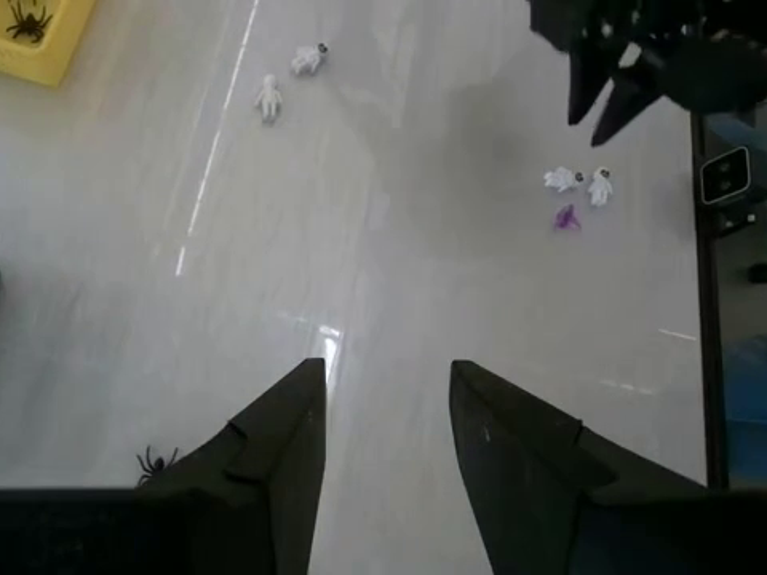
Operator: How far is the small purple trinket at (568, 222) beyond where the jaws currently end, along the gripper axis?
1) 16.4 centimetres
2) 69.1 centimetres
3) 33.7 centimetres
Robot: 3)
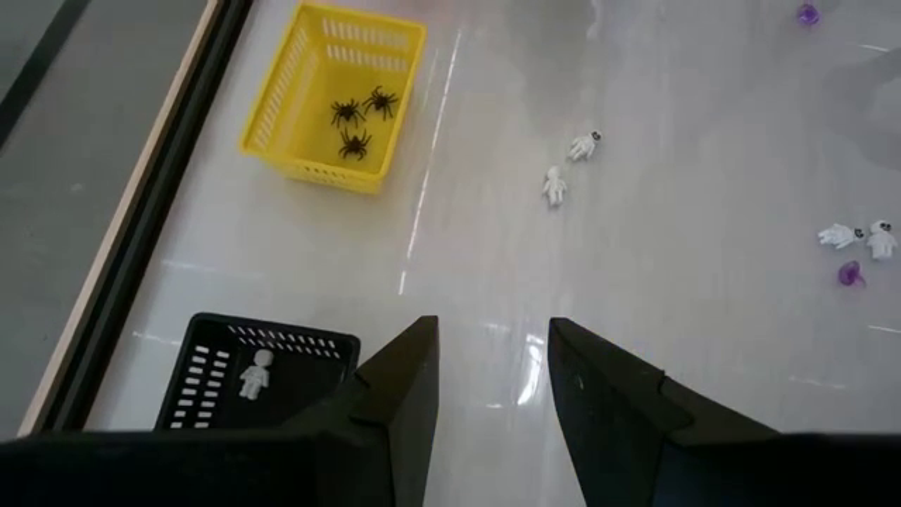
Operator: How far is the yellow basket at (352, 49) beyond where the jaws currently end, along the gripper axis?
1) 35.4 centimetres
2) 16.8 centimetres
3) 51.4 centimetres
4) 24.4 centimetres
Robot: 1)
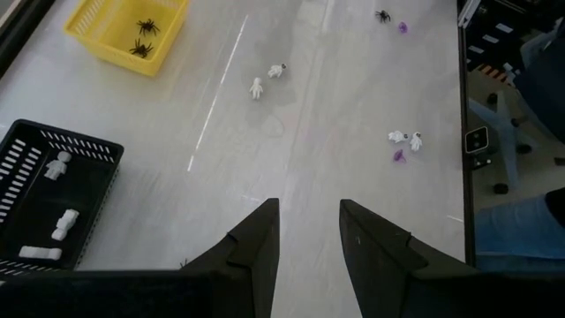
Operator: How far is the small purple trinket at (399, 155) beyond where the jaws currently end, along the gripper axis?
1) 317.0 centimetres
2) 154.6 centimetres
3) 36.8 centimetres
4) 75.4 centimetres
Robot: 3)
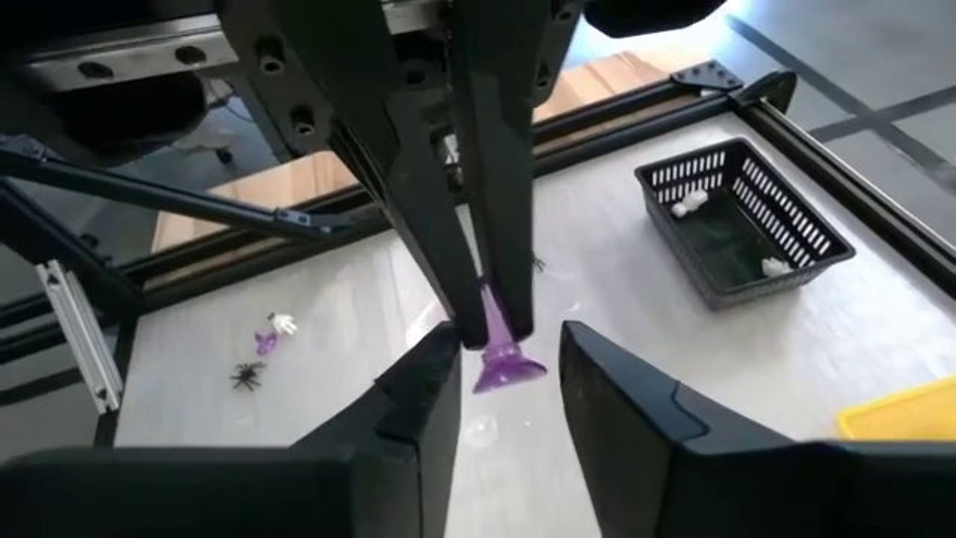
Operator: How far is the yellow basket at (914, 416) beyond where the jaws currently end, along the gripper axis?
1) 8.6 centimetres
2) 2.4 centimetres
3) 16.1 centimetres
4) 4.6 centimetres
Robot: 3)
